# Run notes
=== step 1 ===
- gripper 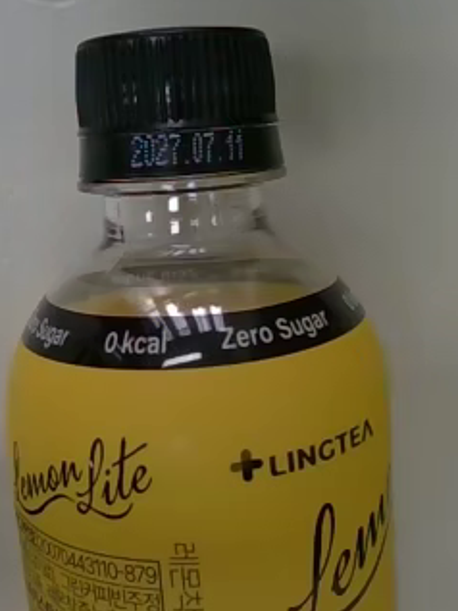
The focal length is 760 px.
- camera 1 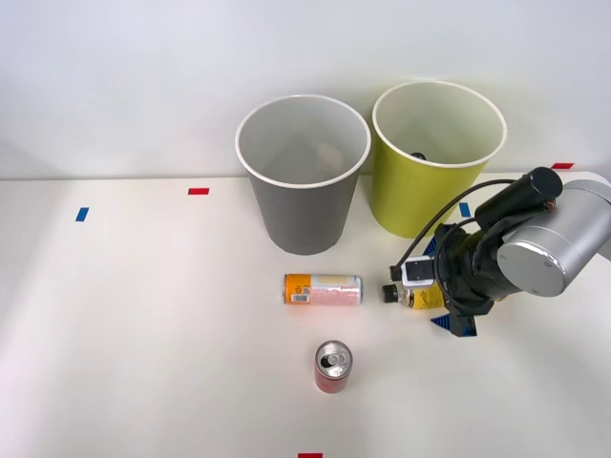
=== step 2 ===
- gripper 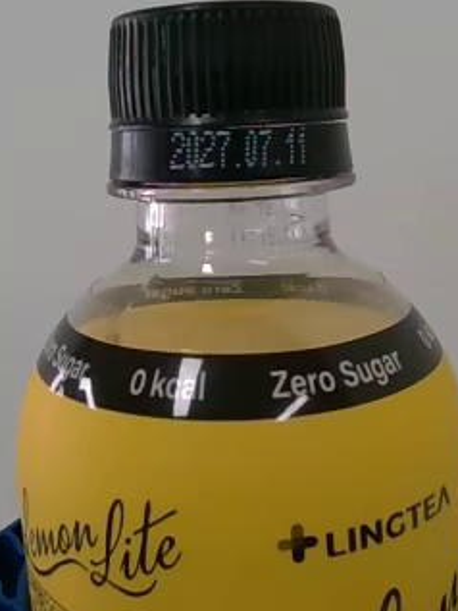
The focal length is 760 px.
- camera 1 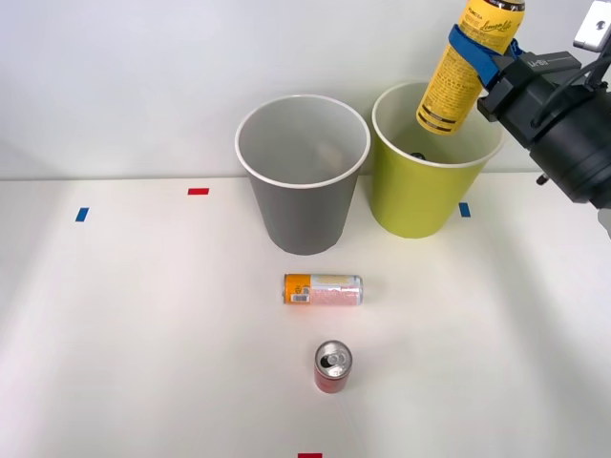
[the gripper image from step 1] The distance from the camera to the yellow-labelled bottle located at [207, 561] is 100 mm.
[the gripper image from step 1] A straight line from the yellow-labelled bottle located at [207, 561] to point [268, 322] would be 32 mm long.
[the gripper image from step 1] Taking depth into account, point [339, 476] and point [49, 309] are 48 mm apart.
